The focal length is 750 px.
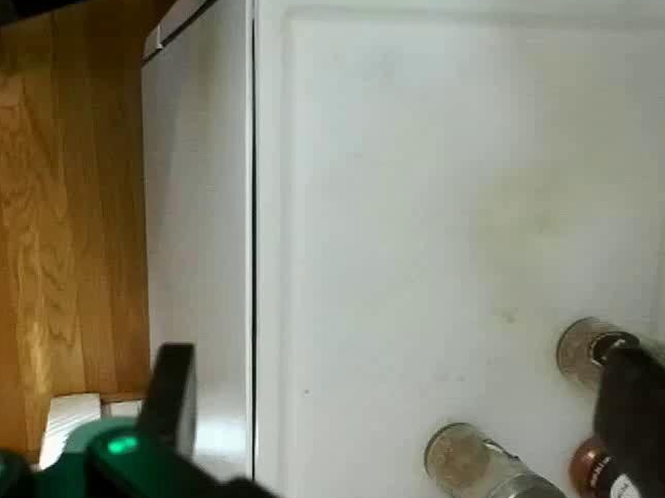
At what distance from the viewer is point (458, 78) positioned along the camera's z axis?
1.490ft

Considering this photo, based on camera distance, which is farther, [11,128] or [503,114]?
[11,128]

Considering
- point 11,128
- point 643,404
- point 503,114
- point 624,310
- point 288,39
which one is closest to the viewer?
point 643,404

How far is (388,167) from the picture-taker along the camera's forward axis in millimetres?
447

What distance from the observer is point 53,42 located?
1566mm

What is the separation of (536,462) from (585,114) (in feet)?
0.735

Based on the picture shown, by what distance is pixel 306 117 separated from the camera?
1.404ft

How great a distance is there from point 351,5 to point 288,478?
0.278 m

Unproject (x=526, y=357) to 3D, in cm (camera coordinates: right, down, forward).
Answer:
(12.2, 7.0, 49.3)

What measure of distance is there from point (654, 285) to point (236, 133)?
293mm

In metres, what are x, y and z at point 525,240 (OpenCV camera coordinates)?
(0.118, -0.005, 0.482)

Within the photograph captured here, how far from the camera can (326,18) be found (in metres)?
0.427

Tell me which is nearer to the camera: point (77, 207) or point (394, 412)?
point (394, 412)

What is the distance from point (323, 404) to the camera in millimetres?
452

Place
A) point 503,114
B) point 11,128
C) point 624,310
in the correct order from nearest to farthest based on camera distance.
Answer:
1. point 503,114
2. point 624,310
3. point 11,128

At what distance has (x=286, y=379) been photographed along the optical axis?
44.3cm

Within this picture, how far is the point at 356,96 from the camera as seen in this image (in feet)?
1.430

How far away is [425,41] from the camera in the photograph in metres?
0.445

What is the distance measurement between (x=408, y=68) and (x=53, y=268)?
1.382 m

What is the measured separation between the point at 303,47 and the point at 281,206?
8.8 centimetres

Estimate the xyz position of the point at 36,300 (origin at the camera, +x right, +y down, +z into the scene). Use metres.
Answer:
(-0.671, 0.116, 1.643)

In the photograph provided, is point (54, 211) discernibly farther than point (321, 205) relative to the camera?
Yes

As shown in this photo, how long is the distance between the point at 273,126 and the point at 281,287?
9.2cm
